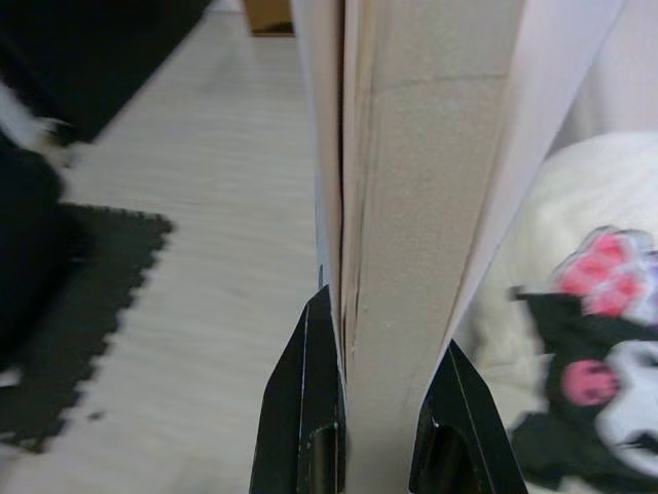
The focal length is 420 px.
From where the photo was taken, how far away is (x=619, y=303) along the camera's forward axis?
0.357 m

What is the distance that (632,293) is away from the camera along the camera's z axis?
356 mm

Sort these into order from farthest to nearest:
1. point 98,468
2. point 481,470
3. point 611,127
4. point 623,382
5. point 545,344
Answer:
1. point 98,468
2. point 611,127
3. point 545,344
4. point 623,382
5. point 481,470

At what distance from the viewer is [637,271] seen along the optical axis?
365 mm

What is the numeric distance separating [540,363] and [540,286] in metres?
0.077

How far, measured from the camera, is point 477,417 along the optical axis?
0.066 metres

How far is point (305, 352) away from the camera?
7.5 cm

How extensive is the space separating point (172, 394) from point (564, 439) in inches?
29.46

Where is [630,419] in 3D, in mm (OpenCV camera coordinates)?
(224, 132, 314)

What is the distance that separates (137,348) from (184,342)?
110 mm

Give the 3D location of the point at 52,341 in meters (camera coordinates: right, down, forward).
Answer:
(-0.625, 0.224, 0.952)

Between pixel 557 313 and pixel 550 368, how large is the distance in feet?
0.170

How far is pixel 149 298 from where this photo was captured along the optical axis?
100.0 centimetres

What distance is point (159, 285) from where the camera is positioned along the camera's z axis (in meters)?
1.017

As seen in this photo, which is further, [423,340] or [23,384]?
[23,384]

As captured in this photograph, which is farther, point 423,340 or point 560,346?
point 560,346

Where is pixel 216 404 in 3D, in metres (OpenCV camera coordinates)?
(-0.225, 0.325, 0.841)

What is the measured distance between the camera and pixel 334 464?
0.212ft

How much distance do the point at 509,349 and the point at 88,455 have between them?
32.46 inches

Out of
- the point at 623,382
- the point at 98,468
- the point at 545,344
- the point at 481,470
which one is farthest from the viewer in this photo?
the point at 98,468

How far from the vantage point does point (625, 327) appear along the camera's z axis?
1.133 feet

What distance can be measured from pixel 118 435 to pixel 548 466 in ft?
2.629
